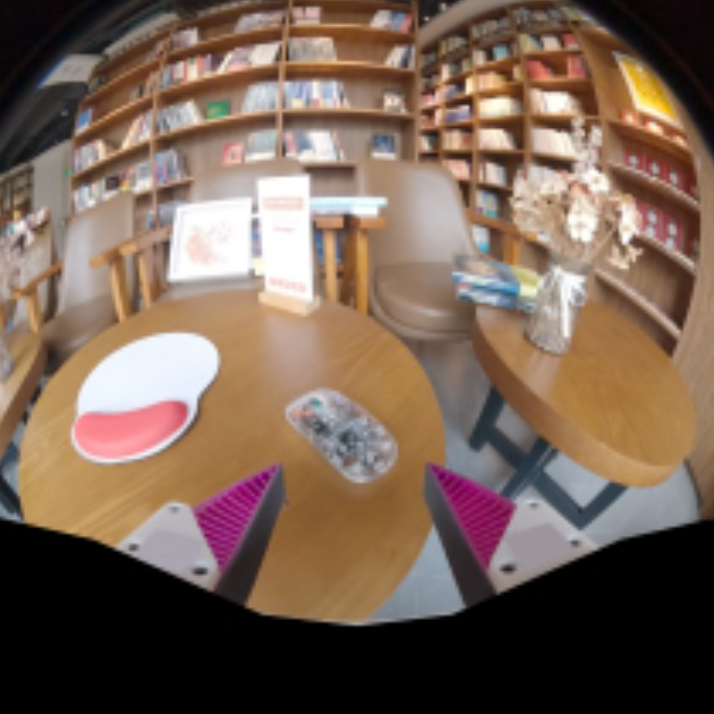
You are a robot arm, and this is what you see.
I need to know: is the mouse at pixel <341, 433> nearer the camera than the round wooden table at pixel <300, 538> is?
No
I need to know: is pixel <457, 399> nearer the camera than pixel <372, 392> is?
No
I need to know: is pixel <606, 382> nearer the camera than pixel <413, 307> is?
Yes
I need to know: is pixel <365, 375> nearer the camera than pixel <426, 185> is?
Yes
What is the distance between the camera and pixel <362, 600>? No need to be exact. Tell me briefly.
It's 151 mm away.
Give the 3D distance separating the round wooden table at pixel <300, 538> and the mouse at pixel <341, 433>. No need to be exact. Tell me briefly.
I'd say 101 mm.
Could you tell me how far apart pixel <365, 375> and pixel <457, 399> really are? No need to be exact. Tell me briefly.
Estimated: 855 mm.
